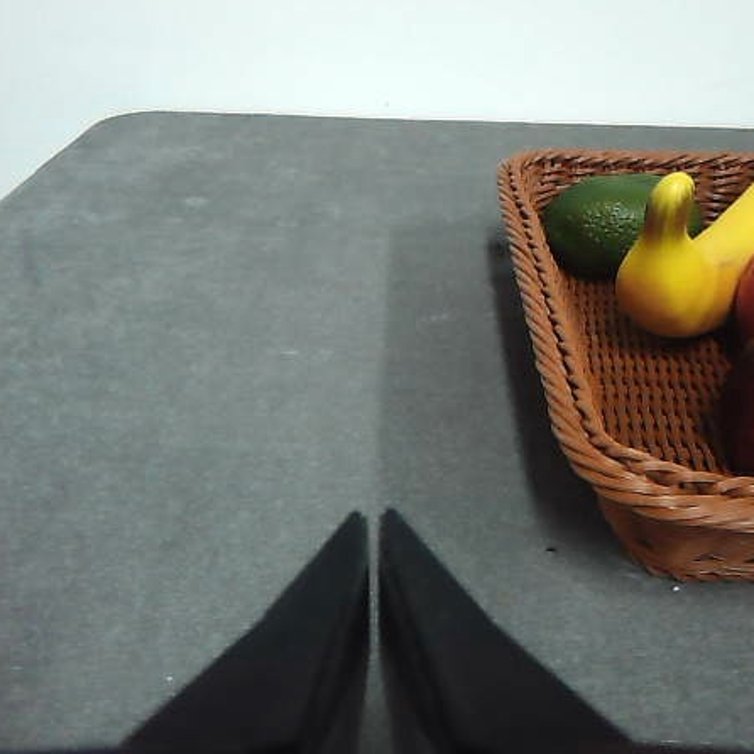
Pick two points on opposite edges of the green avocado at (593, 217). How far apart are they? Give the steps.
Actual size ≈ 5.6 cm
Endpoints: (572, 273), (609, 175)
Size in pixels = √((609 - 572)² + (273 - 175)²) = 105 px
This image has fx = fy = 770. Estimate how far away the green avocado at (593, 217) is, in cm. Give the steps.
Distance = focal length × actual size / size in pixels = 770 × 5.6 / 105 = 41.1 cm
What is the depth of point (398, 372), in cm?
36.5
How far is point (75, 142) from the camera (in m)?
0.653
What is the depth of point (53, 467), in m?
0.306
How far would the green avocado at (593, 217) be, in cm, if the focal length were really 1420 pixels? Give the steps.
Distance = focal length × actual size / size in pixels = 1420 × 5.6 / 105 = 75.7 cm
